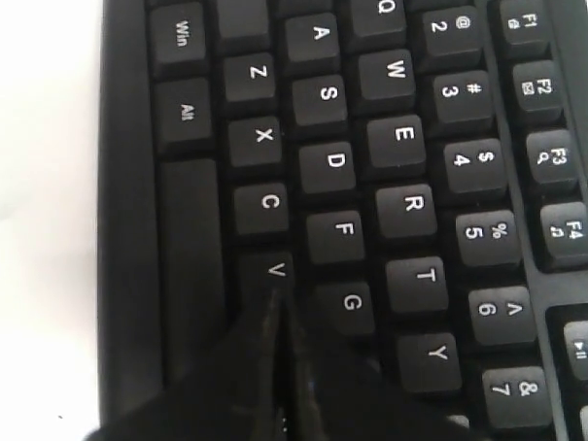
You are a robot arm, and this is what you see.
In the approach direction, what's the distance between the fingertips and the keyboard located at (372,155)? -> 2.4cm
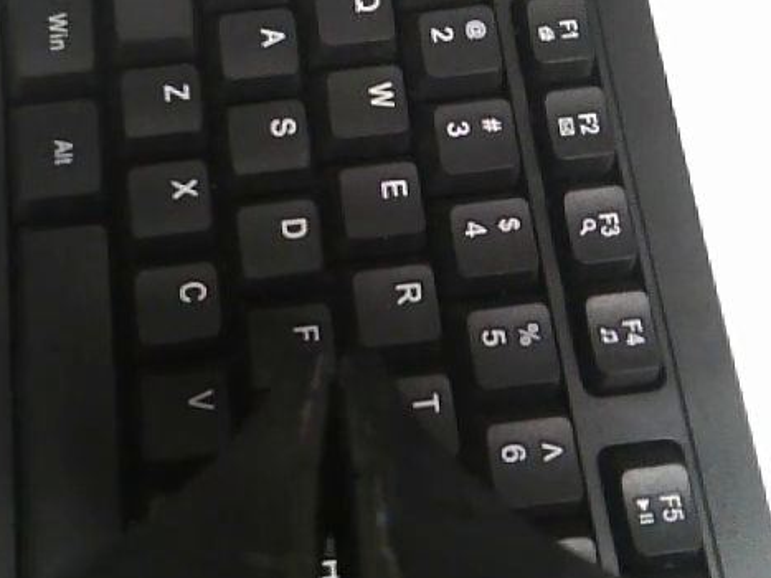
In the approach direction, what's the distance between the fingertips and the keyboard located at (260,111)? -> 4.7cm
